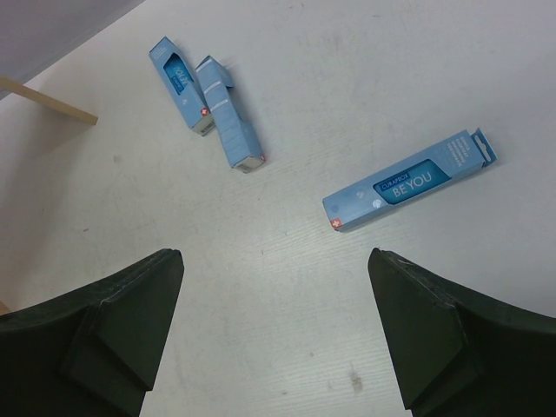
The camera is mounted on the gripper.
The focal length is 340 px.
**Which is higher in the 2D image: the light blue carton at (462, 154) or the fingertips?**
The light blue carton at (462, 154)

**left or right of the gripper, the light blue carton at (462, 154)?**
Right

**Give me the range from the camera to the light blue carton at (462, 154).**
About 32.2 cm

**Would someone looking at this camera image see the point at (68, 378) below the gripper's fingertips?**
Yes

